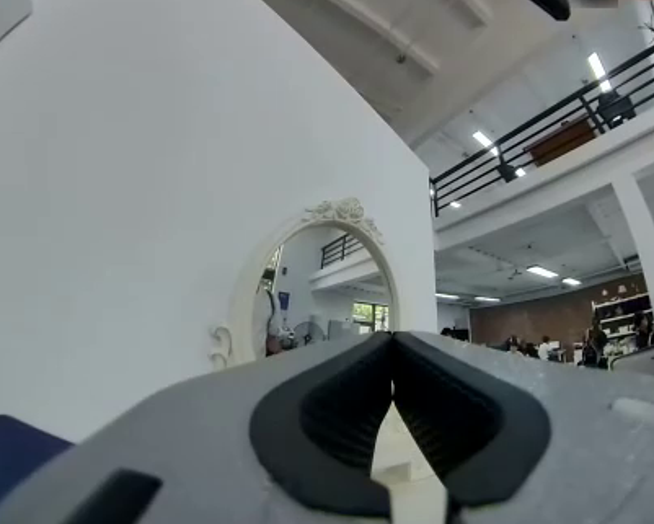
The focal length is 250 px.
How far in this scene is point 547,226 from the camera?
2.578 m

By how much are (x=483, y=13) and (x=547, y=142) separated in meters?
2.815

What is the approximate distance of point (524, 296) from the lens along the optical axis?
522.4 cm

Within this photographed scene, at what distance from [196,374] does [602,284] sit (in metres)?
7.590

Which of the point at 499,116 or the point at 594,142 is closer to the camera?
the point at 594,142

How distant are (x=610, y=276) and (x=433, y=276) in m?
6.820

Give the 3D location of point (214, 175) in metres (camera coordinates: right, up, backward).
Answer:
(-0.318, 0.224, -0.648)

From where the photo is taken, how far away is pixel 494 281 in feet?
15.742

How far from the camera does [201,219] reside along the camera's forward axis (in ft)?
2.040

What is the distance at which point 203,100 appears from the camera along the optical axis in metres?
0.652

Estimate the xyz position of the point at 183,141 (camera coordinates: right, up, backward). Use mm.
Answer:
(-417, 313, -617)

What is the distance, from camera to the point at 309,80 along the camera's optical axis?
34.09 inches

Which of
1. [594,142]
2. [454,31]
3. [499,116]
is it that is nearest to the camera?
[594,142]

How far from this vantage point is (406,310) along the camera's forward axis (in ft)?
2.779

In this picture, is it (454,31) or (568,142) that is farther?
(454,31)

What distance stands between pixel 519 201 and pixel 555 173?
0.521m

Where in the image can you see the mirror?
(330, 283)

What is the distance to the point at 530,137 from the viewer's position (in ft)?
6.994
